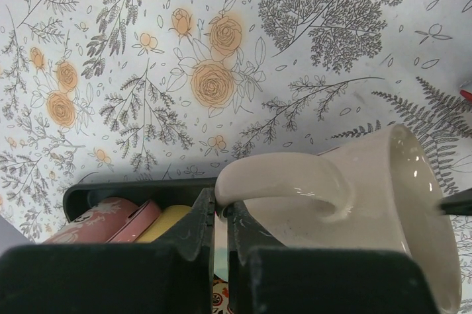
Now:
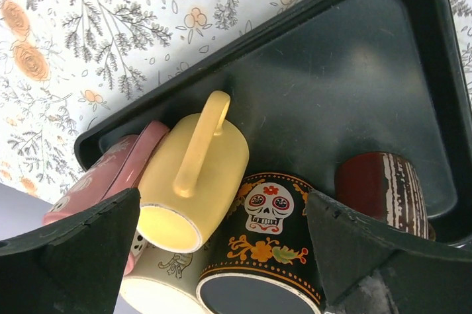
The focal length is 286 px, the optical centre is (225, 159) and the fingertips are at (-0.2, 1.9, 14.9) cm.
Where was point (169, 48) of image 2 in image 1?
[187, 152]
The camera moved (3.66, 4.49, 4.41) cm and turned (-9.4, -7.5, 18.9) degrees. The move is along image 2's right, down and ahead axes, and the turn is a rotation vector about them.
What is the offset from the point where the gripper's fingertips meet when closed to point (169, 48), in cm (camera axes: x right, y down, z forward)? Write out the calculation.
Match in image 1: (187, 152)
Lens distortion: small
Without the rotation = (187, 152) rotated by (9.4, 7.5, -18.9) degrees = (216, 112)
Disparity in y = 112 - 48 = 64 px
Pixels from centre = 112 - 159 = -47 px
Depth = (focal length * move down - pixels from centre * move ahead) / disparity = (286 * 4.49 - (-47) * 4.41) / 64 = (1284.14 - (-207.27)) / 64 = 1491.41 / 64 = 23.3 cm
Right of the camera = (x - centre x) * depth / focal length = (169 - 225) * 23.3 / 286 = -4.6 cm
Down from the camera = (y - centre y) * depth / focal length = (48 - 159) * 23.3 / 286 = -9.0 cm
From the fingertips = (right, down, depth) - fingertips = (-4.6, -9.0, 23.3) - (-0.2, 1.9, 14.9) = (-4.4, -10.9, 8.4) cm
Is that point where the fingertips would close? no
